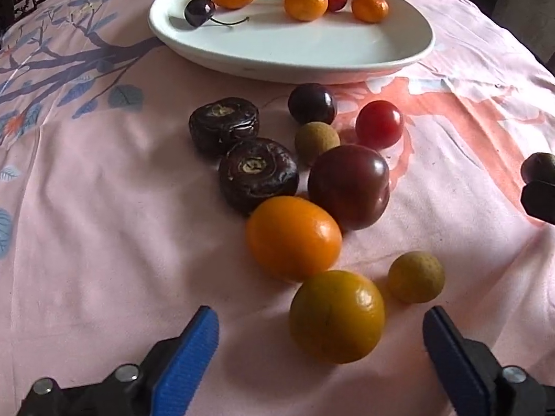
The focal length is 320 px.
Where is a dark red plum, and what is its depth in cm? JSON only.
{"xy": [349, 185], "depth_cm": 13.6}
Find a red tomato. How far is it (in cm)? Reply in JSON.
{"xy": [379, 124], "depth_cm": 17.7}
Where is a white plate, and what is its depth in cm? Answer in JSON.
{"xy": [320, 48], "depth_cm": 23.7}
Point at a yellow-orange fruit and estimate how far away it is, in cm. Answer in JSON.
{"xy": [337, 316], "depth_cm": 10.6}
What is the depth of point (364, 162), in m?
0.139
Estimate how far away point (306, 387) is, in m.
0.116
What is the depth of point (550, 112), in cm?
26.4
